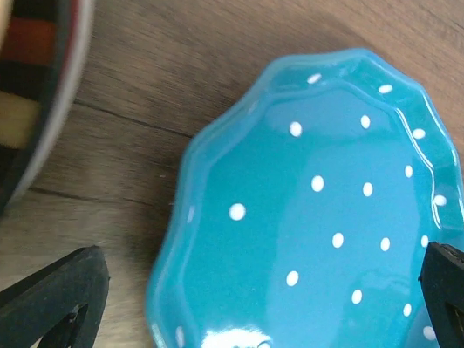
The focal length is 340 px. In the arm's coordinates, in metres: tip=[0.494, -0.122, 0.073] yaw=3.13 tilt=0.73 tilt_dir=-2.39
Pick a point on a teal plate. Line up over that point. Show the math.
Teal plate: pixel (317, 190)
Where the gripper would land: (197, 233)
Gap right in the picture ≈ 0.065 m
Gap up in the picture ≈ 0.013 m
Picture right, in the arm's axes = (cos(yaw), sin(yaw)) = (cos(3.13), sin(3.13)) = (-1.000, 0.012)
Picture up, in the arm's axes = (-sin(yaw), cos(yaw)) = (-0.012, -1.000)
Move = gap right · picture right + gap up · picture up = 0.065 · (-1.000, 0.012) + 0.013 · (-0.012, -1.000) = (-0.065, -0.012) m
Goal = tip + move = (0.494, -0.122) + (-0.065, -0.012) = (0.429, -0.134) m
Distance to move = √((-0.065)² + (-0.012)²) = 0.066 m
Already lined up (within 0.02 m)? 0.066 ≥ 0.02, so no
